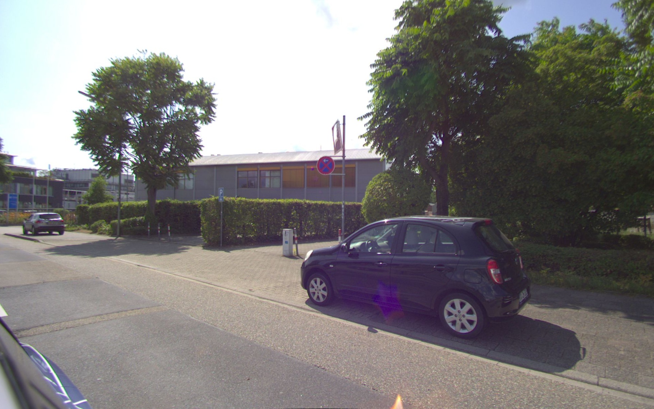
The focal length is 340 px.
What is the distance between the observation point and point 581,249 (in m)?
9.02

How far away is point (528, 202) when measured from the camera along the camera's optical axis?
9221 millimetres

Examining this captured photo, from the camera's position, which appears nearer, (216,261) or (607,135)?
(607,135)

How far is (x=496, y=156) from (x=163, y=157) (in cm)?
2280

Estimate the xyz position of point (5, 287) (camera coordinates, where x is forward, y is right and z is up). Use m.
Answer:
(7.74, -7.21, -1.85)

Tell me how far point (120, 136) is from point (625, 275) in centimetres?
2311

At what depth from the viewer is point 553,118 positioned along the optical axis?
864 centimetres

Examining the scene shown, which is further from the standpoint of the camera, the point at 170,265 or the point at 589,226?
the point at 170,265

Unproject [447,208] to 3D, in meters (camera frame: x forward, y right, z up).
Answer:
(12.00, 4.45, -0.16)

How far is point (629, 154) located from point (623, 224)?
1.83 m

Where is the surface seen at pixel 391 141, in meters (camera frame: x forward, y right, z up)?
(11.12, 2.27, 1.97)

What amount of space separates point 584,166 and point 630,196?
44.8 inches

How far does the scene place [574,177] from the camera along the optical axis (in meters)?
8.78

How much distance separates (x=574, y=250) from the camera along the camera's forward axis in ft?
25.7

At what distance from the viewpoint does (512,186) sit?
910cm

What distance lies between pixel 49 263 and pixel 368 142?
12.2m

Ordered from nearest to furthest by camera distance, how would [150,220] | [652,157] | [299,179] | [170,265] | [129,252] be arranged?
[652,157]
[170,265]
[129,252]
[150,220]
[299,179]

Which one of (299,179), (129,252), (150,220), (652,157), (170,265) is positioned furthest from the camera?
(299,179)

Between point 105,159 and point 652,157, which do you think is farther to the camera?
point 105,159

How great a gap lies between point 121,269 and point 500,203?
11.8 metres

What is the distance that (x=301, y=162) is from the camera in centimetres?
3678

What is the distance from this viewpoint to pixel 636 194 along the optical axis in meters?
7.88

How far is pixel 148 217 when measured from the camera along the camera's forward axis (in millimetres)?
22951
